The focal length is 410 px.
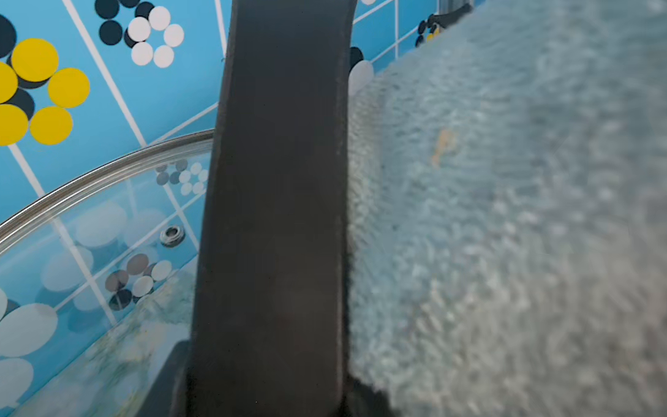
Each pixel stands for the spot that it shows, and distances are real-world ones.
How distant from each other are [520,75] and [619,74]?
1.5 centimetres

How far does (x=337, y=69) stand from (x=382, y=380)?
6.8cm

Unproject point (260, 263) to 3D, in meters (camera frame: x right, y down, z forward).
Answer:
(-0.017, 0.011, 0.095)

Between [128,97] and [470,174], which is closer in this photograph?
[470,174]

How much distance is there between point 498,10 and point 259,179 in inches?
2.42

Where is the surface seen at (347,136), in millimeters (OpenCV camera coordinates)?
(3, -17, 105)

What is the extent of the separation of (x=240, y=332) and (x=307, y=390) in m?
0.017

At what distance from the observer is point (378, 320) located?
0.088 meters

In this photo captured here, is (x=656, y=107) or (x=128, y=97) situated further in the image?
(x=128, y=97)

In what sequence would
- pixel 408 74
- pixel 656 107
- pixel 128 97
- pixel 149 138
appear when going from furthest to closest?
pixel 149 138
pixel 128 97
pixel 408 74
pixel 656 107

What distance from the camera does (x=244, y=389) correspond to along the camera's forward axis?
0.295 feet

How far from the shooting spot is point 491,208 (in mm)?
77

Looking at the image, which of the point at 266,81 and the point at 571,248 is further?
the point at 266,81

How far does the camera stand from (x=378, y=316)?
0.089 metres

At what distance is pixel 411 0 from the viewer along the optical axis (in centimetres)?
59.3

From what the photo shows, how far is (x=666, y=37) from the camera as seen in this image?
6.0 cm

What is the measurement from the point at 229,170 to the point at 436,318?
0.176ft

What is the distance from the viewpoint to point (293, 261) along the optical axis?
95 mm

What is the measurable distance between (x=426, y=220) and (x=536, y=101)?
2.7 cm

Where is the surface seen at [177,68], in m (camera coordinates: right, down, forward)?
(-0.152, -0.128, 0.370)

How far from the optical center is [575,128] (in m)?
0.066

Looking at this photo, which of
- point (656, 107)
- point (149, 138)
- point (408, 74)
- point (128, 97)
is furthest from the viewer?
point (149, 138)

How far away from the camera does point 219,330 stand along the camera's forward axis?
92 mm
